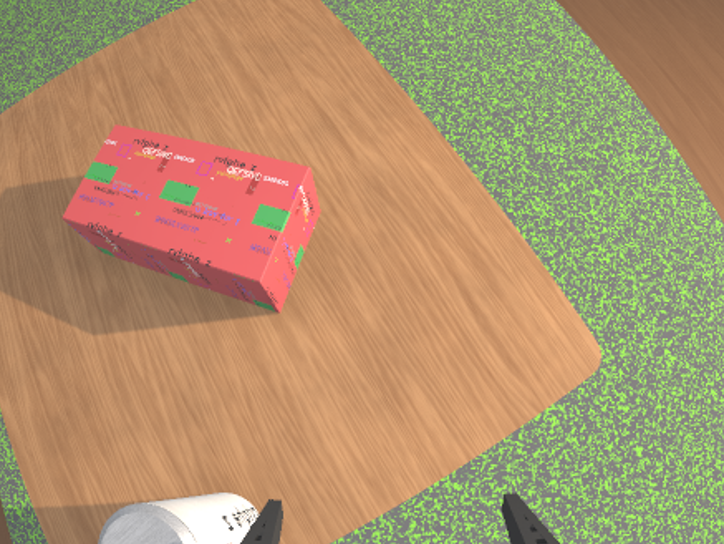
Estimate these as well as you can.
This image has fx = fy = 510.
1. Quick one: depth of the box located at <197, 213>?
Somewhere near 0.325 m.
2. Now find how far the box located at <197, 213> is from the point at <111, 25>.
That's roughly 0.358 m.
3. Relative to the point at <110, 196>, how far back does the point at <557, 67> sit?
About 0.113 m further away.
